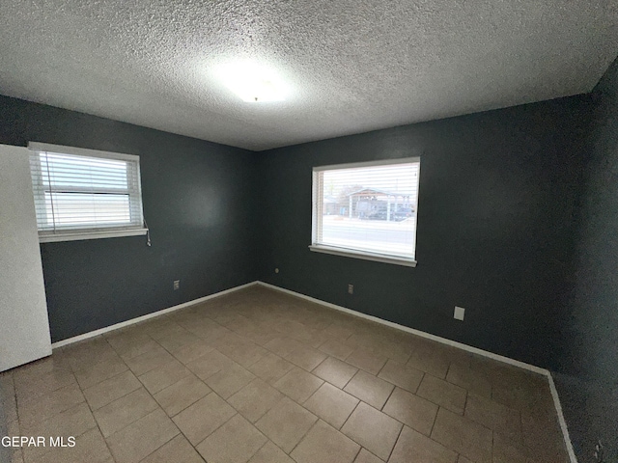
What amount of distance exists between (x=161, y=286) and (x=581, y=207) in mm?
4441

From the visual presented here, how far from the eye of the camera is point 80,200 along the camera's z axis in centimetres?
255

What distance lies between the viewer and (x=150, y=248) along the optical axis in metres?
3.09

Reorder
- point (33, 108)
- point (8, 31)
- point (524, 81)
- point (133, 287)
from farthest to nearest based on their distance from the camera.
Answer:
point (133, 287) > point (33, 108) > point (524, 81) > point (8, 31)

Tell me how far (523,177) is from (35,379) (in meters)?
4.59

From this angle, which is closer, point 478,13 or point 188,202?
point 478,13

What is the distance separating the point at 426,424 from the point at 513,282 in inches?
60.1

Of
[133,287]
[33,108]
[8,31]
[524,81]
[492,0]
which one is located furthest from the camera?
[133,287]

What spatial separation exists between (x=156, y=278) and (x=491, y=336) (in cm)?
397

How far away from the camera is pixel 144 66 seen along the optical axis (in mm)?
1601

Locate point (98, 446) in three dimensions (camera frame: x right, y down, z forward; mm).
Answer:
(-1289, 1319, 1441)

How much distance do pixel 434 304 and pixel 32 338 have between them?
13.1ft

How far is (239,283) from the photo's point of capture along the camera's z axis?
4.23 meters

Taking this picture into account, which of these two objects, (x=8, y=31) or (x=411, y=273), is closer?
(x=8, y=31)

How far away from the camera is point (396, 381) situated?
2.03 m

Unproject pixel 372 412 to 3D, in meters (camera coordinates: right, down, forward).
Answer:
(0.46, 1.32, 1.72)

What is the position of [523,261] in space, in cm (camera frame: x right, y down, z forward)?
(197, 28, 216)

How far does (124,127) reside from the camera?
2752 millimetres

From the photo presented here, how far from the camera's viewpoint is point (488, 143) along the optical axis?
2258 mm

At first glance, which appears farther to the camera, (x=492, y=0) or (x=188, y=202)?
(x=188, y=202)

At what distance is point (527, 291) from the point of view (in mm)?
2150

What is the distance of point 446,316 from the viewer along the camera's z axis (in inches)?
102

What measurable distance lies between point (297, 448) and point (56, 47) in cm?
285
